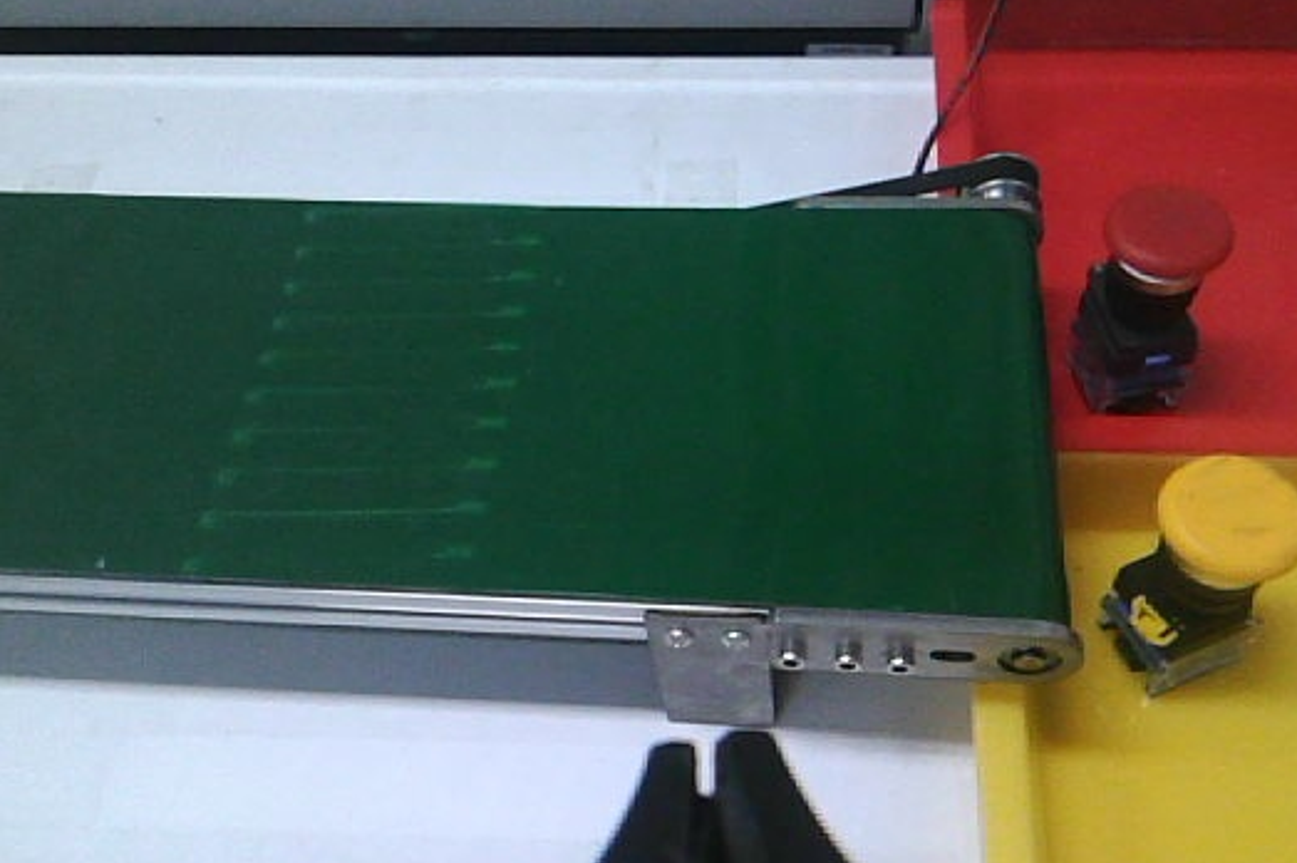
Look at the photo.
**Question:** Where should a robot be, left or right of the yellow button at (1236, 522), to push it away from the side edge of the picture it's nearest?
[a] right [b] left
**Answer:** [a]

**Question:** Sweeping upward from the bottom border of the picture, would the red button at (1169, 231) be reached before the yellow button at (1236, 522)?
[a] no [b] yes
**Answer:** [a]

